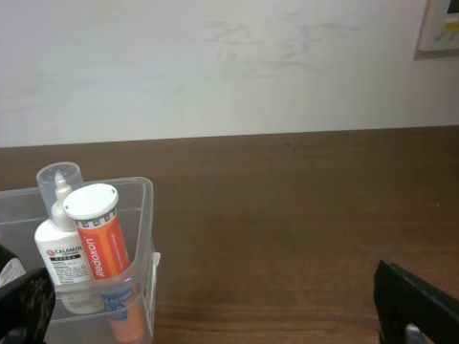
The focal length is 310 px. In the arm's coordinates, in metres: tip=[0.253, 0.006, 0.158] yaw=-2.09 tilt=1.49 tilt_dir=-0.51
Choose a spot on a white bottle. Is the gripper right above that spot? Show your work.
White bottle: at (61, 253)
Where the gripper would land: below the picture
Offset right in the picture ~ -0.115 m
Offset up in the picture ~ 0.111 m
Picture right, in the arm's axes = (cos(yaw), sin(yaw)) = (cos(-2.09), sin(-2.09)) = (-0.496, -0.868)
Picture up, in the arm's axes = (-sin(yaw), cos(yaw)) = (0.868, -0.496)
Move = offset right * picture right + offset up * picture up = -0.115 * (-0.496, -0.868) + 0.111 * (0.868, -0.496) = (0.153, 0.045) m
Target = tip + move = (0.253, 0.006) + (0.153, 0.045) = (0.406, 0.051) m
Length of the move = sqrt(0.153**2 + 0.045**2) = 0.159 m
Lined up (within 0.02 m)? 0.159 >= 0.02, so no
